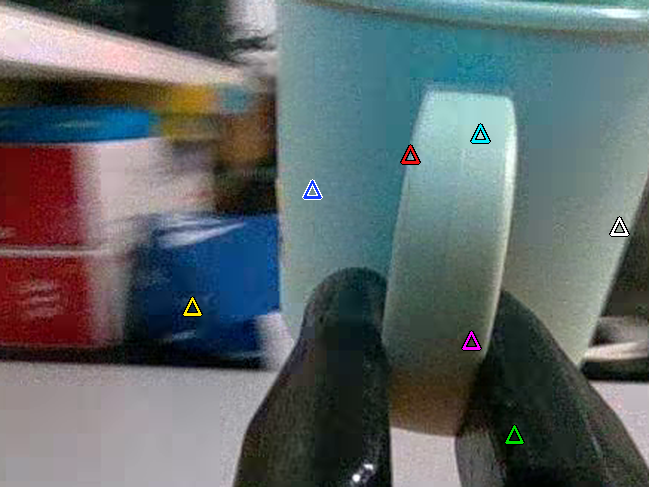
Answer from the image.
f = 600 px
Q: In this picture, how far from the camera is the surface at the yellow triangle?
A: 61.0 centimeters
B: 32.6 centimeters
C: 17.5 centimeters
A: A
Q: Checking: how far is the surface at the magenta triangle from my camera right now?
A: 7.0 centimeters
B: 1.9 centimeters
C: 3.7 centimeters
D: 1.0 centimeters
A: A
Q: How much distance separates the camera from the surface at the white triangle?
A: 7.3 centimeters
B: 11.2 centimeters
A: B
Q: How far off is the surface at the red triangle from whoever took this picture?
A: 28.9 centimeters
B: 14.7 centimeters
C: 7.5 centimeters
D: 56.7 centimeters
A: C
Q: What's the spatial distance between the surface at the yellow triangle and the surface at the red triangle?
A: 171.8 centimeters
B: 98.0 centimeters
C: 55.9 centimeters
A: C
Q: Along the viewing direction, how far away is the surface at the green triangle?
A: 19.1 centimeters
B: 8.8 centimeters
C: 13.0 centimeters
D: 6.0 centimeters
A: D
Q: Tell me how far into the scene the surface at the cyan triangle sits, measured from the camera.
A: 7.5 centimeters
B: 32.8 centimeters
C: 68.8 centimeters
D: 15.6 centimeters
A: A
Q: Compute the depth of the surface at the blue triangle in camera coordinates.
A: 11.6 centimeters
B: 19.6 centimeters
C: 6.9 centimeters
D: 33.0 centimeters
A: A
